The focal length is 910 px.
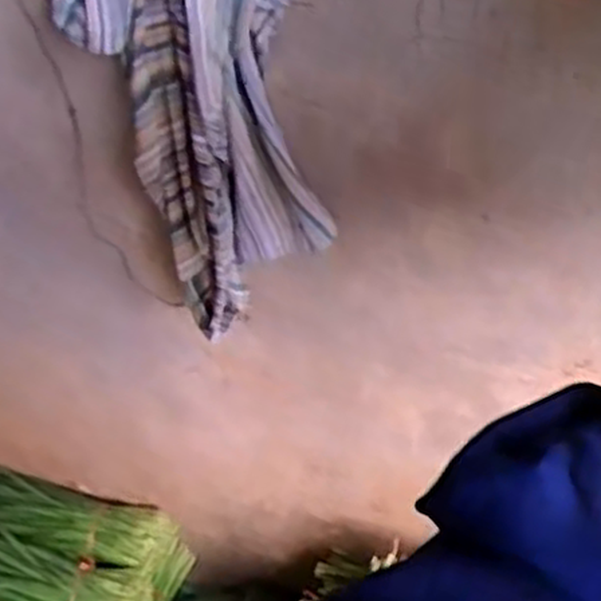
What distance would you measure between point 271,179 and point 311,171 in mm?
43

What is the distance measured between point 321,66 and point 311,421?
0.503 m

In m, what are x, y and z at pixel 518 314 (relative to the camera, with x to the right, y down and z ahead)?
(0.209, 0.014, 0.855)

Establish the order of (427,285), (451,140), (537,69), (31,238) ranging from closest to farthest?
1. (537,69)
2. (451,140)
3. (427,285)
4. (31,238)

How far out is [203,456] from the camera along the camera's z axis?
132.7cm

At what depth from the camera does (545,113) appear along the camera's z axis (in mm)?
704

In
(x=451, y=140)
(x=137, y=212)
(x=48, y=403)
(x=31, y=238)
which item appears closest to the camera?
(x=451, y=140)

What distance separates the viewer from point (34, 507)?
56.54 inches

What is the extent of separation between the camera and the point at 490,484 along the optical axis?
0.244m

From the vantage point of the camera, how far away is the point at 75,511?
1397mm

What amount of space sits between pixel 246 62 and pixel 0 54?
301 mm

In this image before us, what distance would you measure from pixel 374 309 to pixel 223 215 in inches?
7.77

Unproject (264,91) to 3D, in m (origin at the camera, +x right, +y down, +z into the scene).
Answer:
(-0.030, -0.179, 0.777)

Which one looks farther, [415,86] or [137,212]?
[137,212]

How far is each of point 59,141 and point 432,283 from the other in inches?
15.60

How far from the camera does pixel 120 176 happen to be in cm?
99.4

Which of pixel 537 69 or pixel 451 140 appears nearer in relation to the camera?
pixel 537 69

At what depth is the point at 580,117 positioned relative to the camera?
0.694 m

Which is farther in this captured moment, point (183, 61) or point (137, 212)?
point (137, 212)

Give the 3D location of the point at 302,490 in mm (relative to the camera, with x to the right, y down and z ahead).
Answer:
(4, 258, 1250)

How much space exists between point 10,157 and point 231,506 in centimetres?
60.7

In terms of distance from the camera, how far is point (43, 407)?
1510 mm

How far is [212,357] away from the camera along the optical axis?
110.8cm
